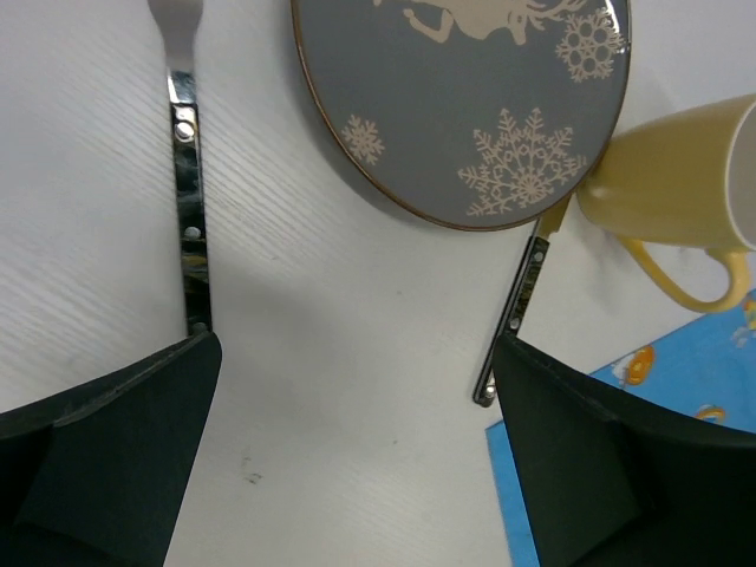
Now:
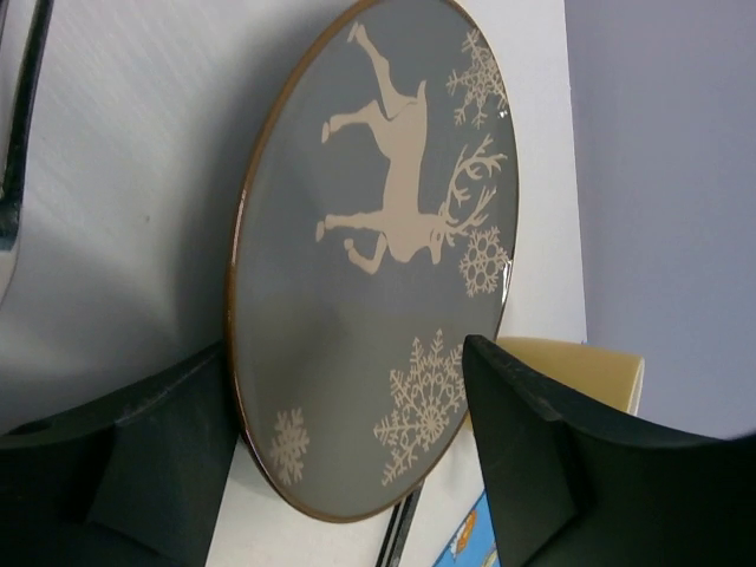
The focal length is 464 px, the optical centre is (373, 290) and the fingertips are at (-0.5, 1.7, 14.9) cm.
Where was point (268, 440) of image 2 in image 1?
[341, 123]
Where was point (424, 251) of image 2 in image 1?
[503, 31]
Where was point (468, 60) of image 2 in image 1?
out of view
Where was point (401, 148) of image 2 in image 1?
out of view
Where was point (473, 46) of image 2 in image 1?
out of view
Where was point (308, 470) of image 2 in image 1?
[382, 165]
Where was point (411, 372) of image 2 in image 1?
[502, 138]
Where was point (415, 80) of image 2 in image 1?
out of view
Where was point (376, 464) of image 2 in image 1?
[460, 197]
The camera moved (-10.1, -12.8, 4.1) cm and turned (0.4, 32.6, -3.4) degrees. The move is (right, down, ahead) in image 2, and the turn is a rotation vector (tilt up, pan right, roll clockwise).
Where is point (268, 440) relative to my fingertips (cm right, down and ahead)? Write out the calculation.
In image 1: (341, 123)
Lens distortion: small
Without the rotation = (341, 123) rotated by (-0.4, -32.6, 3.4) degrees = (44, 77)
Parallax in y = 77 - 440 = -363 px
Pixels from centre = 77 - 290 = -213 px
Depth = (focal length × move down - pixels from centre × move ahead) / parallax = (464 × (-12.8) - (-213) × 4.1) / (-363) = (-5939.2 - (-873.3)) / (-363) = -5065.9 / (-363) = 14.0 cm
Right of the camera = (x - centre x) × depth / focal length = (268 - 373) × 14.0 / 464 = -3.2 cm
Down from the camera = (y - centre y) × depth / focal length = (440 - 290) × 14.0 / 464 = 4.5 cm
Offset = (right, down, depth) - fingertips = (-3.2, 4.5, 14.0) - (-0.5, 1.7, 14.9) = (-2.7, 2.8, -0.9) cm
Is that point where the fingertips would close? maybe
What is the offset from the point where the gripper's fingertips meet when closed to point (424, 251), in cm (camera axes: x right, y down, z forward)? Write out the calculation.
In image 1: (503, 31)
Lens distortion: small
Without the rotation = (503, 31) rotated by (-0.4, -32.6, 3.4) degrees = (247, 36)
Parallax in y = 36 - 251 = -215 px
Pixels from centre = 36 - 290 = -254 px
Depth = (focal length × move down - pixels from centre × move ahead) / parallax = (464 × (-12.8) - (-254) × 4.1) / (-215) = (-5939.2 - (-1041.4)) / (-215) = -4897.8 / (-215) = 22.8 cm
Right of the camera = (x - centre x) × depth / focal length = (424 - 373) × 22.8 / 464 = 2.5 cm
Down from the camera = (y - centre y) × depth / focal length = (251 - 290) × 22.8 / 464 = -1.9 cm
Offset = (right, down, depth) - fingertips = (2.5, -1.9, 22.8) - (-0.5, 1.7, 14.9) = (3.0, -3.6, 7.9) cm
Is that point where the fingertips would close? no
